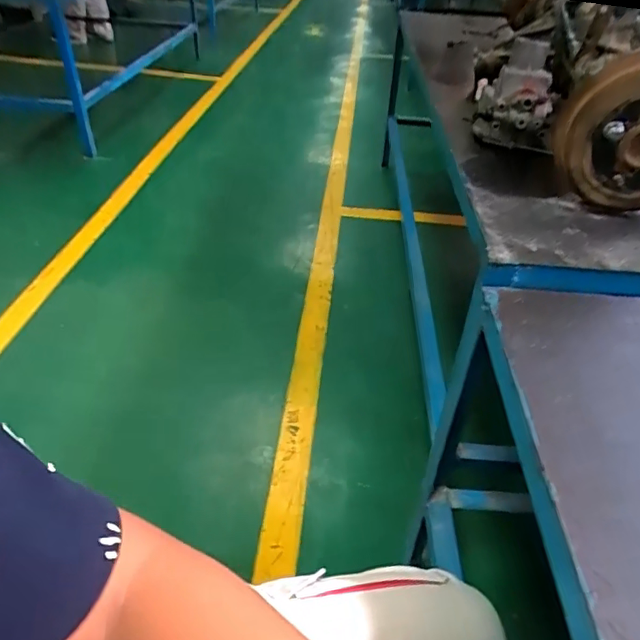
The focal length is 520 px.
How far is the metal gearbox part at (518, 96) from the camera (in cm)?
96.9
